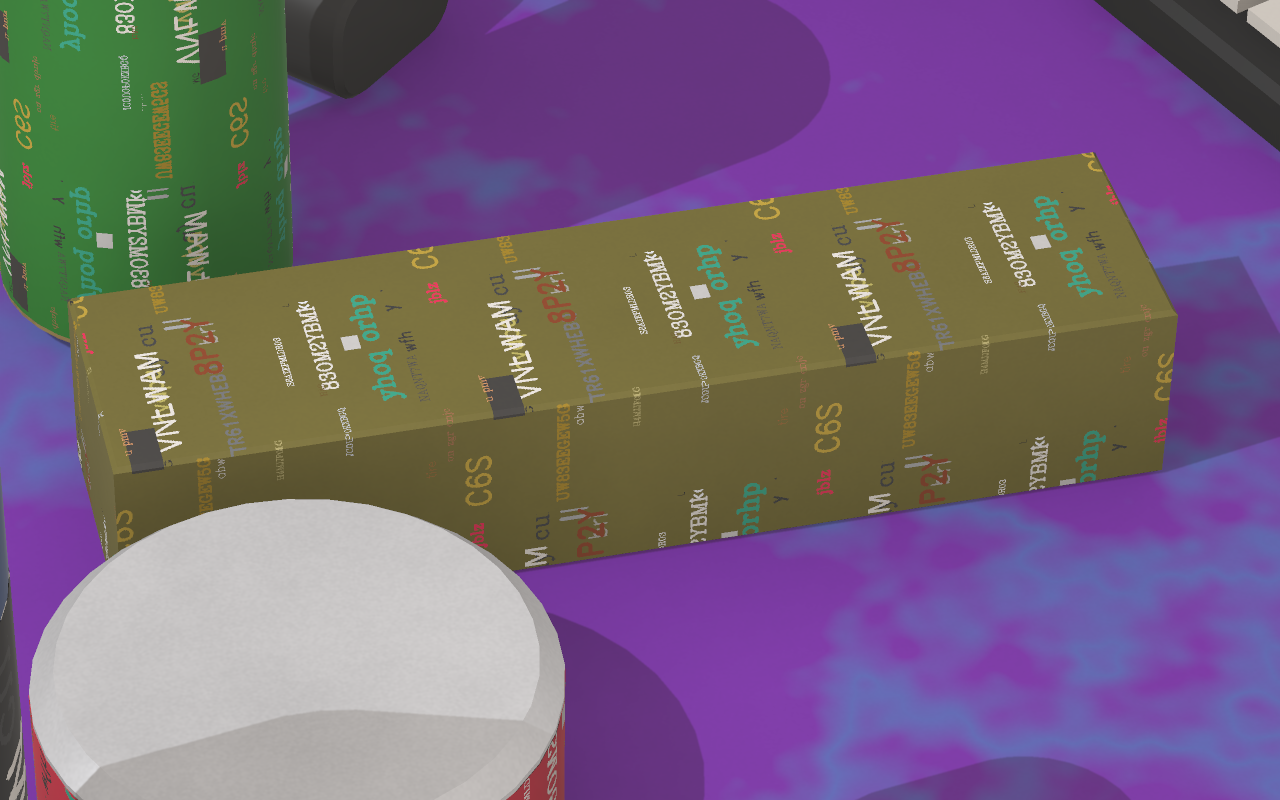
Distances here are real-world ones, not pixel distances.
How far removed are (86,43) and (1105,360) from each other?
182mm

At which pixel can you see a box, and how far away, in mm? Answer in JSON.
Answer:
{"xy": [650, 370], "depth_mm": 906}

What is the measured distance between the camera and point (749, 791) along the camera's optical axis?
2.894 ft

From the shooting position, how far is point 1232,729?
895 mm

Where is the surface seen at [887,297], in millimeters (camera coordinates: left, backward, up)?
(-42, -922, 18)

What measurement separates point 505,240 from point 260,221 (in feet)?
0.161

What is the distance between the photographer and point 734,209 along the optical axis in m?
0.940

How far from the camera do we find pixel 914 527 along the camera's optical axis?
0.932 meters

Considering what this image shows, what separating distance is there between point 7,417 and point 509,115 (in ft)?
0.409

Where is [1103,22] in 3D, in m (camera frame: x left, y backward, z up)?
(-0.090, -1.045, 0.073)

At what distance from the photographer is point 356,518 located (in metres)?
0.879

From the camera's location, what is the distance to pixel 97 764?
0.835m

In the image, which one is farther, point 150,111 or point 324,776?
point 150,111

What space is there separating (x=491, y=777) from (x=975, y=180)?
0.169m

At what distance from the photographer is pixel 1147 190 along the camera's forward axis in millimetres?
1005

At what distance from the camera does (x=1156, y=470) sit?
0.943 meters

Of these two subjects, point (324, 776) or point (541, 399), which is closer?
point (324, 776)
